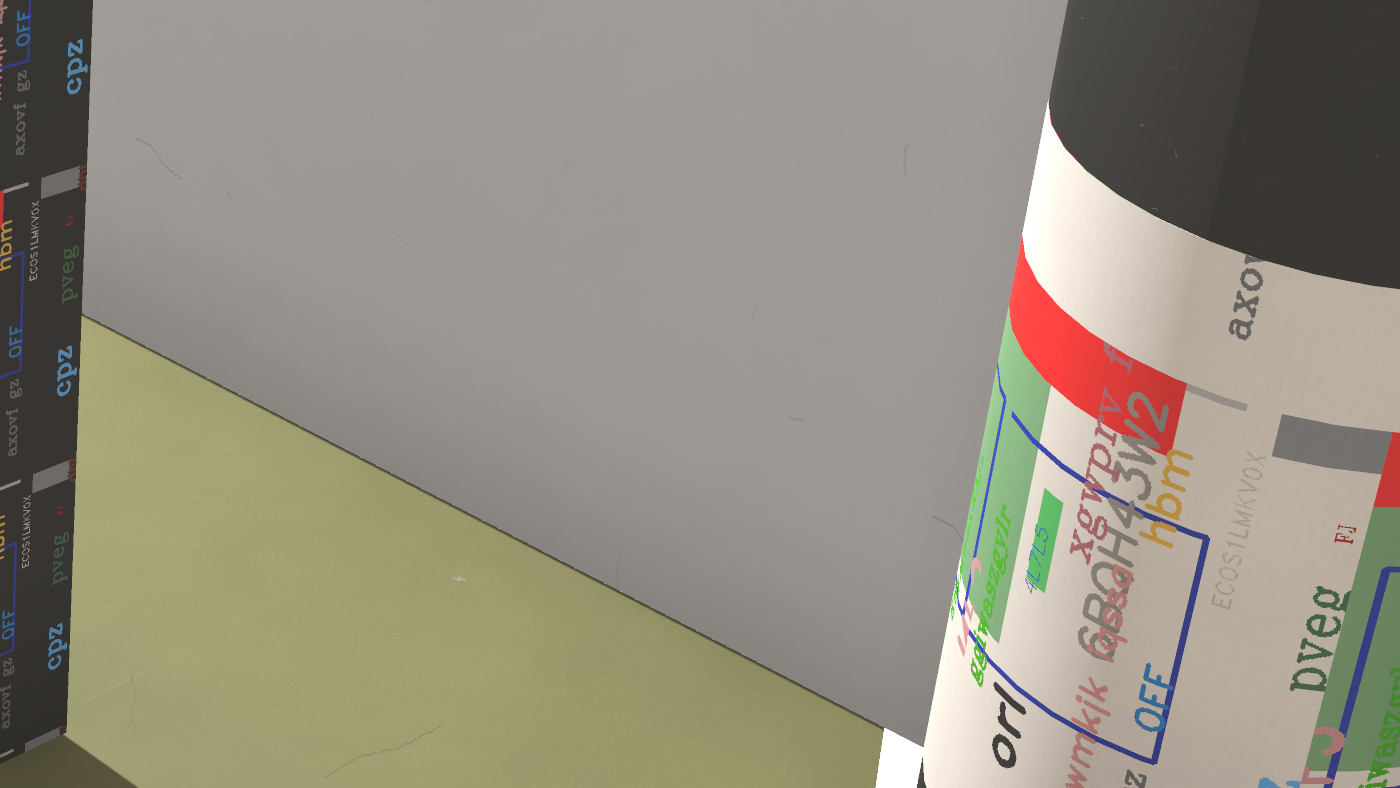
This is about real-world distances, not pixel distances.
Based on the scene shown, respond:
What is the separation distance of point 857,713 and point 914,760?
0.017 m

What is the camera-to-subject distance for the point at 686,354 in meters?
0.596

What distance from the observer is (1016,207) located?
21.28 inches

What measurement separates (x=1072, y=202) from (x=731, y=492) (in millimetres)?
163

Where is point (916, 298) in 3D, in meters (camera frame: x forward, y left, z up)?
(0.559, -0.038, 0.017)

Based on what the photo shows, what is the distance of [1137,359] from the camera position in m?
0.444

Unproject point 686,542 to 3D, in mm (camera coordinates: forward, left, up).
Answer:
(611, 3, -28)

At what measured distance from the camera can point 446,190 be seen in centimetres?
61.9

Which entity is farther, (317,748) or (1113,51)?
(317,748)

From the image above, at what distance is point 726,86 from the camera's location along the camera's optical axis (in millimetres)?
569

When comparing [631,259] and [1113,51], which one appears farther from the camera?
[631,259]

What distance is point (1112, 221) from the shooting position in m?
0.442

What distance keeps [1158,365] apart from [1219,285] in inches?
0.63

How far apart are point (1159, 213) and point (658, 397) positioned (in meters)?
0.184

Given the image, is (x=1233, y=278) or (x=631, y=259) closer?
(x=1233, y=278)

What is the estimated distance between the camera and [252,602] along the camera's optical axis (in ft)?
1.994

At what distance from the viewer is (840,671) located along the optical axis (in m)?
0.598

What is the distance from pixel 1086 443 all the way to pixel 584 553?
0.191 meters

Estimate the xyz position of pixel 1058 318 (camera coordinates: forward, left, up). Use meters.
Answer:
(0.456, -0.051, 0.011)

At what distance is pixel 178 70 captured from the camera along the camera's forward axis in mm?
653

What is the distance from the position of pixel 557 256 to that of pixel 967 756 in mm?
155
